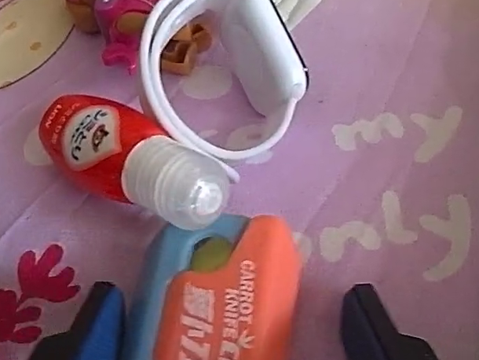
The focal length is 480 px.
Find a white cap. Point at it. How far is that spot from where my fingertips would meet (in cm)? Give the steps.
Where the fingertips would meet: pixel (231, 299), depth ≈ 12.9 cm
White cap: pixel (173, 180), depth ≈ 11.5 cm
Ahead = object depth − fingertip depth = 11.5 − 12.9 = -1.4 cm
Right of the fingertips ≈ -1.4 cm
Down from the fingertips ≈ -3.3 cm
Straight-line distance = √(ahead² + right² + down²) = √((-1.4)² + (-1.4)² + (-3.3)²) = 3.8 cm
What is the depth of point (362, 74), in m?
0.162
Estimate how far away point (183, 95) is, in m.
0.169
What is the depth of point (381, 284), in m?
0.126
